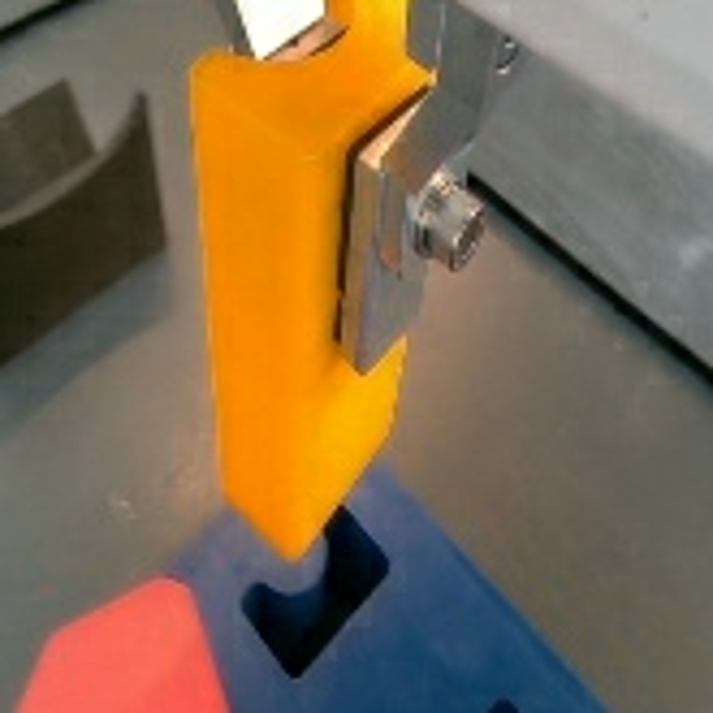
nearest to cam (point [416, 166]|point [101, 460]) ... point [416, 166]
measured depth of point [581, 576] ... 31 centimetres
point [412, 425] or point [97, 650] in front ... point [97, 650]
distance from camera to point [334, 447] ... 17 centimetres
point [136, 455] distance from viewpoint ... 33 centimetres
